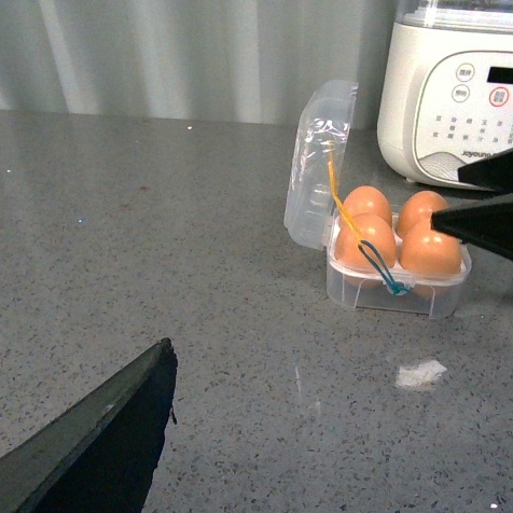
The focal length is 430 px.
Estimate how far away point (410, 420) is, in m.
0.232
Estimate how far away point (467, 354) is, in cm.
27.7
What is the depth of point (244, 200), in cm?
46.0
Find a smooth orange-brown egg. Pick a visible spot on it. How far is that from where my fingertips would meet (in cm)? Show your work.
Where the fingertips would meet: pixel (350, 355), depth ≈ 10.2 cm
Smooth orange-brown egg: pixel (426, 202), depth ≈ 32.9 cm
Forward = object depth − fingertip depth = 32.9 − 10.2 = 22.7 cm
Right of the fingertips ≈ 7.8 cm
Down from the fingertips ≈ -6.9 cm
Total distance = √(forward² + right² + down²) = √(22.7² + 7.8² + (-6.9)²) = 25.0 cm
